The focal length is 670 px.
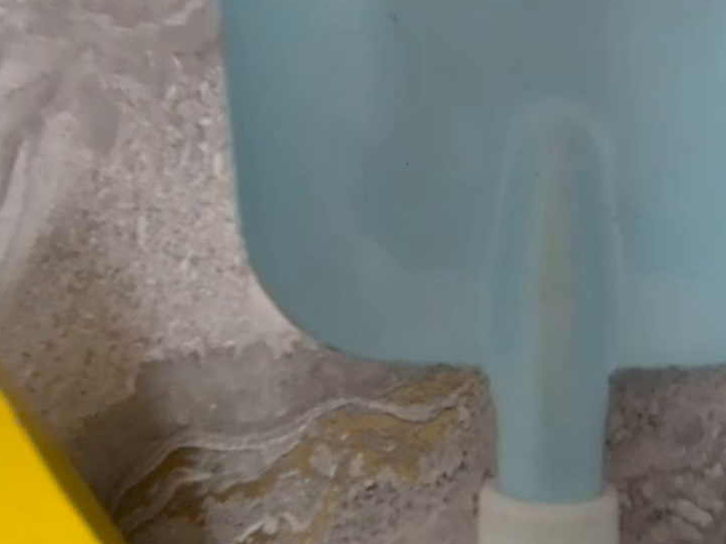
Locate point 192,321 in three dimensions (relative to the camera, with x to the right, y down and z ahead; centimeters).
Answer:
(-3.1, 1.0, 14.7)

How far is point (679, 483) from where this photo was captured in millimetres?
86

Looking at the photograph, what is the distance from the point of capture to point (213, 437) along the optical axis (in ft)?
0.47

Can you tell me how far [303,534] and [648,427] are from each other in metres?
0.07

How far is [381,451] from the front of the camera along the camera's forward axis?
0.12 metres

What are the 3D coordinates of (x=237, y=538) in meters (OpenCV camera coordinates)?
(-0.023, 0.048, 0.136)

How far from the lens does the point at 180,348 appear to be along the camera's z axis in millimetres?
148

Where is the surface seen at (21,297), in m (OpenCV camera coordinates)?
(-0.073, 0.007, 0.180)

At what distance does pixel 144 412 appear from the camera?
0.504 ft

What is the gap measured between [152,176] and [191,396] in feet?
0.14

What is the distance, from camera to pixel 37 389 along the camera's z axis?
174 mm

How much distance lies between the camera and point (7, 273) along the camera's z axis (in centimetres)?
18.4

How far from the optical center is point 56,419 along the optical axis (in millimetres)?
169

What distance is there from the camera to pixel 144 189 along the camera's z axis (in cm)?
15.8

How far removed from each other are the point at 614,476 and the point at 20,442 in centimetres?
10.1
